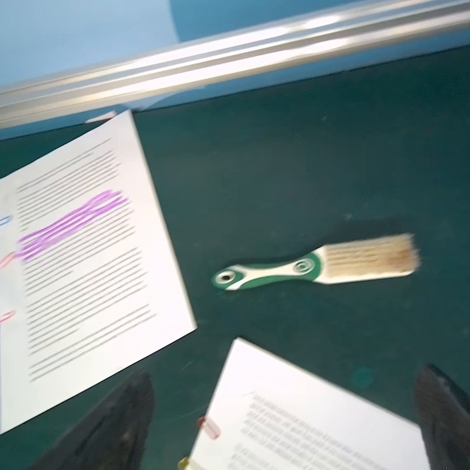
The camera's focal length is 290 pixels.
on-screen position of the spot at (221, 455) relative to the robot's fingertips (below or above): below
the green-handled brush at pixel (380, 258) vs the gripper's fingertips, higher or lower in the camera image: higher
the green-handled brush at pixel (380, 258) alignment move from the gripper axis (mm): 87 to the right / 53 down
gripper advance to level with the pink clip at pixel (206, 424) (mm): 94
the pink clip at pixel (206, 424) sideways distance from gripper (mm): 66 to the left
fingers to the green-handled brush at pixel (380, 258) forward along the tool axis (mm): 153
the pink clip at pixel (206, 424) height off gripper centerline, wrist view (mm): 181 down
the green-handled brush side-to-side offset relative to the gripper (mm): 87 to the right
